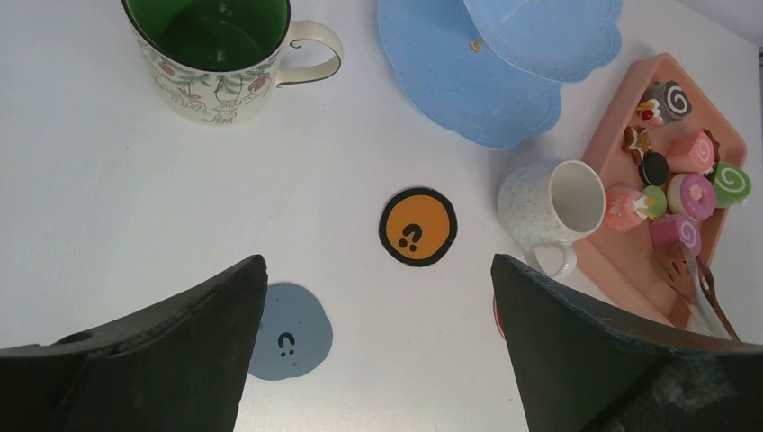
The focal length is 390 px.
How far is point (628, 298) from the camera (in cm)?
47.3
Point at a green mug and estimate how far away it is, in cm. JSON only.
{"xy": [211, 54], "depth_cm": 34.0}
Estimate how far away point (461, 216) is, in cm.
42.9
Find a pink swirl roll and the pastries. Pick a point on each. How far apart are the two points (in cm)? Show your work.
Pink swirl roll: at (677, 232), depth ≈ 49.9 cm
Pastries: at (654, 167), depth ≈ 52.4 cm
Gap across the image ≈ 8.9 cm
Depth gap = 52.4 − 49.9 = 2.5 cm
Total distance = √(gap across the image² + depth gap²) = √(8.9² + 2.5²) = 9.2 cm
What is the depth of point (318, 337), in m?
0.355
